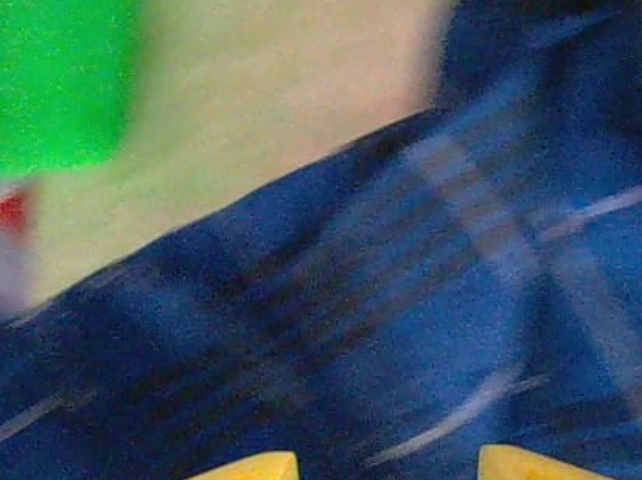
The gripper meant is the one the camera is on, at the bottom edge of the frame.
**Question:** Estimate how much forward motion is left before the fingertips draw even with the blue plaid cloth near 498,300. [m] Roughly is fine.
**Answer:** 0.08 m

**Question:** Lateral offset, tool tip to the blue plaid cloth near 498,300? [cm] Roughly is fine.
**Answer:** right 3 cm

